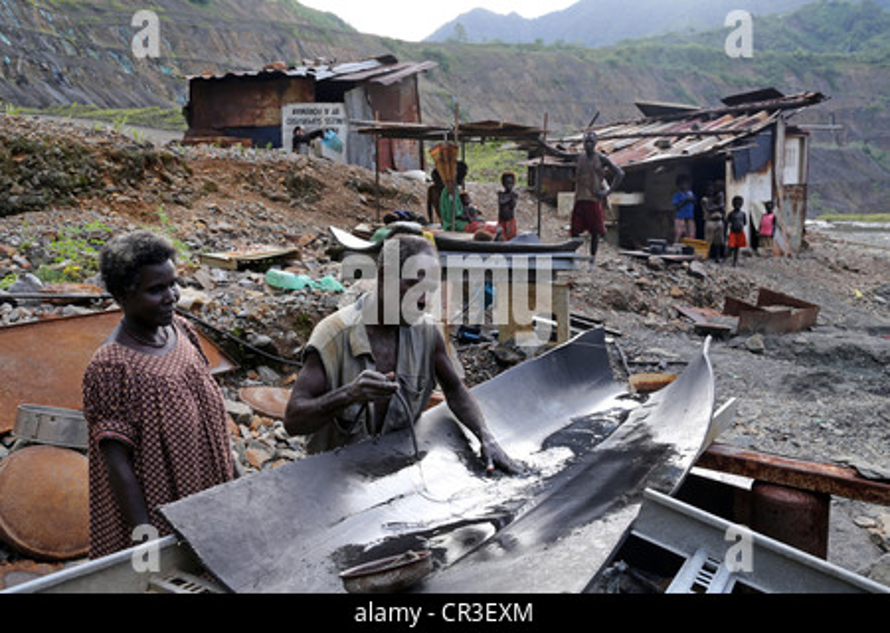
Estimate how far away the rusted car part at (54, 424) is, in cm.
328.4
